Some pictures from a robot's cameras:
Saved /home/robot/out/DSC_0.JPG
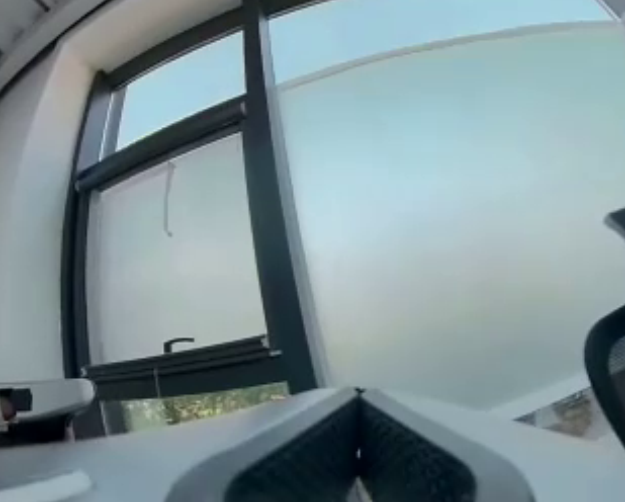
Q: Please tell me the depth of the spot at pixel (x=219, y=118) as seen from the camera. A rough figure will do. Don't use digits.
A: ninety-eight centimetres
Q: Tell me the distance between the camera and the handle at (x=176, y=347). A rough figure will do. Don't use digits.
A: ninety-three centimetres
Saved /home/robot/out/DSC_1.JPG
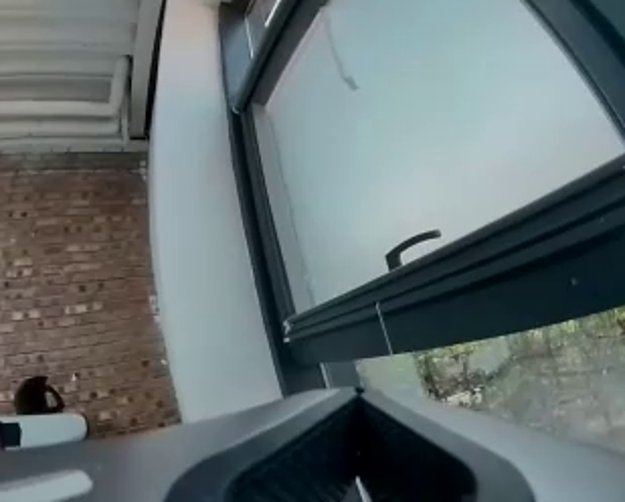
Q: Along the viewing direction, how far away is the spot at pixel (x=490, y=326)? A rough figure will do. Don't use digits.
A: thirty-two centimetres
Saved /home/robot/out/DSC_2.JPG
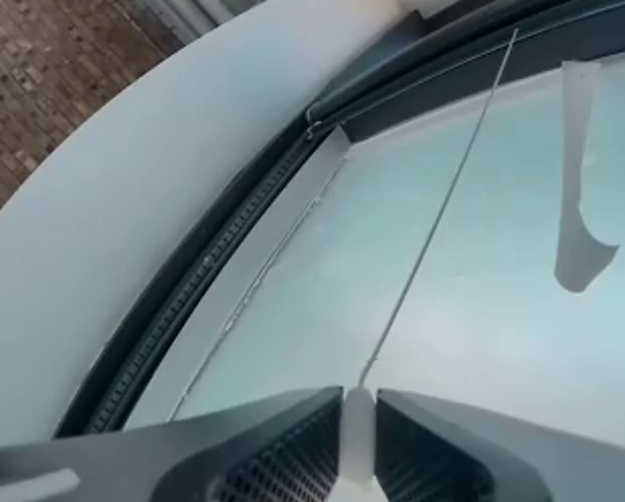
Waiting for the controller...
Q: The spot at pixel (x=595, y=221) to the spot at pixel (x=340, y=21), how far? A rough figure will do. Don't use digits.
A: eighty centimetres
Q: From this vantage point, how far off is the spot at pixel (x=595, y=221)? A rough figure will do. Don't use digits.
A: fourteen centimetres
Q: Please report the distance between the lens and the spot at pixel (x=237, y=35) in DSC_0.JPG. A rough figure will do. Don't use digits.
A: one hundred twenty-four centimetres
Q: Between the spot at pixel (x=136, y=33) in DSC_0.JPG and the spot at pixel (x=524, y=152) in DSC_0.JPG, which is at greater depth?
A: the spot at pixel (x=136, y=33) in DSC_0.JPG
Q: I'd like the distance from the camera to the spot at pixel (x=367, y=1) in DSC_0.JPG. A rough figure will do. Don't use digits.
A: one hundred six centimetres
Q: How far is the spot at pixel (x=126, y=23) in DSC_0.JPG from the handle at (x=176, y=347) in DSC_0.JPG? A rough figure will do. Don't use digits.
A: one hundred forty-four centimetres
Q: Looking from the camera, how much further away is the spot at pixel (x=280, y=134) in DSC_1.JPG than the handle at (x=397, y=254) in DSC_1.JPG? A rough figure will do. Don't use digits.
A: forty-one centimetres
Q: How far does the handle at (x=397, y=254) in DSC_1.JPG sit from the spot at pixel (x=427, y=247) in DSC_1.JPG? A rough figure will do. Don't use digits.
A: six centimetres
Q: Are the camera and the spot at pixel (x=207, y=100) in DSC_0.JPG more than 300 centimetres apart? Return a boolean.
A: false
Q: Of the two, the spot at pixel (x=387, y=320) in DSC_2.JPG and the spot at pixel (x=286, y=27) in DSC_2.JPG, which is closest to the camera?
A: the spot at pixel (x=387, y=320) in DSC_2.JPG
